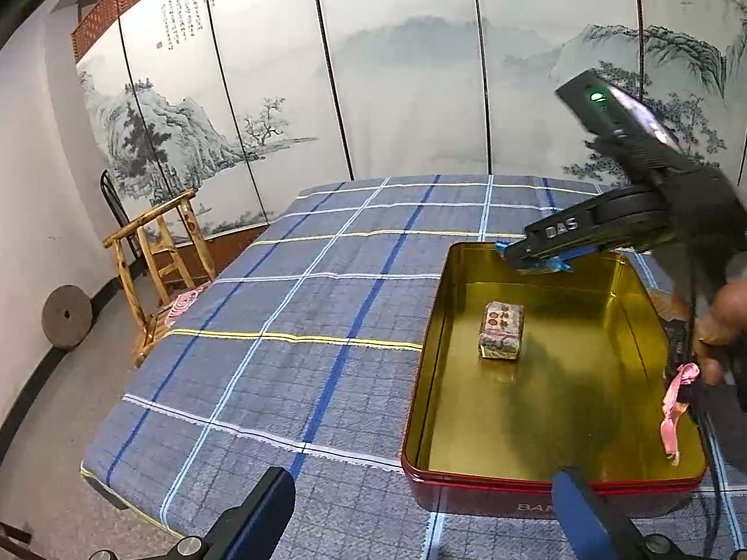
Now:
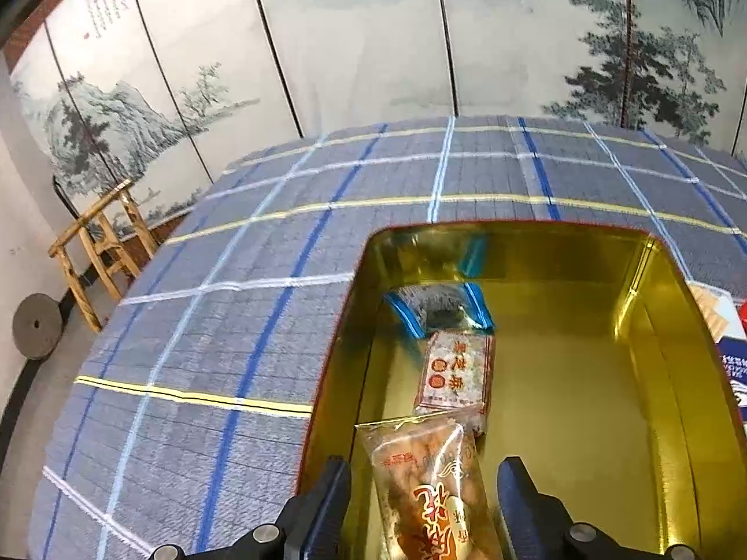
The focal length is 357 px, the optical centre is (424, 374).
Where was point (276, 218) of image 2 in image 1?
[360, 236]
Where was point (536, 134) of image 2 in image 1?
[555, 193]
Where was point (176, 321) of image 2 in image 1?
[283, 294]
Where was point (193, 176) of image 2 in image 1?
[245, 199]
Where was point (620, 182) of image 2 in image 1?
hidden
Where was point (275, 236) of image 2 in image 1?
[362, 247]
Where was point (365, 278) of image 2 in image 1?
[449, 268]
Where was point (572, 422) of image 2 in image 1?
[571, 358]
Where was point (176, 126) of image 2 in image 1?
[235, 150]
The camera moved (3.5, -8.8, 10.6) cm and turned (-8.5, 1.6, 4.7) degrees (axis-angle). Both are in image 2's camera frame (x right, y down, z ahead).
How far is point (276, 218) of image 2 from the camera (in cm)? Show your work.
Match in image 1: (360, 236)
Lens distortion: too large to triangulate
Depth by eye ≈ 32.7 cm
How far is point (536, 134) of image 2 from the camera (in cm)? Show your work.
Match in image 1: (555, 193)
Lens distortion: too large to triangulate
Depth by eye ≈ 37.9 cm
